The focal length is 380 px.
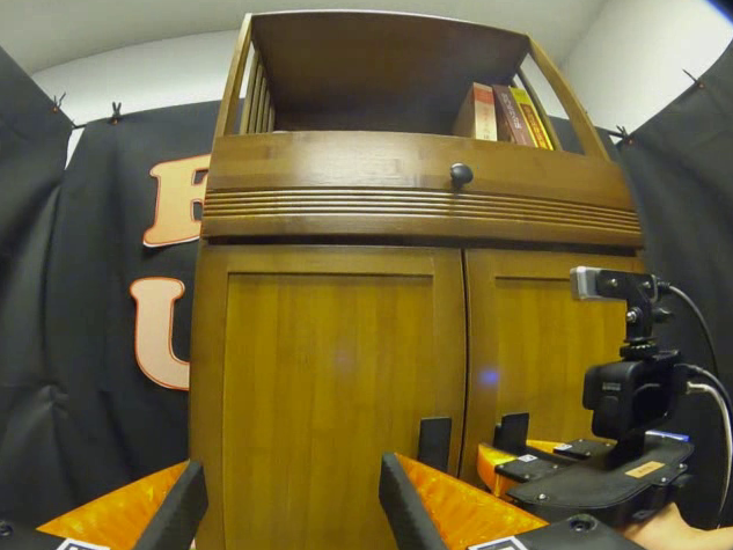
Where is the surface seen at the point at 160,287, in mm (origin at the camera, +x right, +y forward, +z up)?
(-510, 819, -31)

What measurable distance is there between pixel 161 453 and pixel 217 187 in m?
0.827

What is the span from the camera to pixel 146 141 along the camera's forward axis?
955 mm

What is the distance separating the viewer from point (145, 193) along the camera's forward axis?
0.898 m

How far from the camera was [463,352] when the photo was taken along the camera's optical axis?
15.40 inches

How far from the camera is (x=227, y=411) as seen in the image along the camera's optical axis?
342 millimetres

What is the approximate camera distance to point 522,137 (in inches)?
25.20

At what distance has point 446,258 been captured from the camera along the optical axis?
412 mm

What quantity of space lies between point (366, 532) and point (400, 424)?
156mm

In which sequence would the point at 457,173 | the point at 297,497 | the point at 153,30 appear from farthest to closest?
the point at 153,30 → the point at 457,173 → the point at 297,497

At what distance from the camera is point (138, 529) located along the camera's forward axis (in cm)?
6.9

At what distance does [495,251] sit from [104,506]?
0.435 metres

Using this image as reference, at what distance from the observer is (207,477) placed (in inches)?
12.49

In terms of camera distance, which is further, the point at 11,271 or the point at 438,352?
the point at 11,271

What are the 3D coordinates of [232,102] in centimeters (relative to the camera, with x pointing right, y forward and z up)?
(-19.5, 49.8, 31.4)

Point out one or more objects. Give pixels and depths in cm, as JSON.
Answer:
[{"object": "shoe cabinet", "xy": [413, 336], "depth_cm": 39.0}]

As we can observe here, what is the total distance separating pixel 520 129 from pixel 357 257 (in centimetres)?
51.4

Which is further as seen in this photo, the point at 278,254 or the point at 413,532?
the point at 278,254
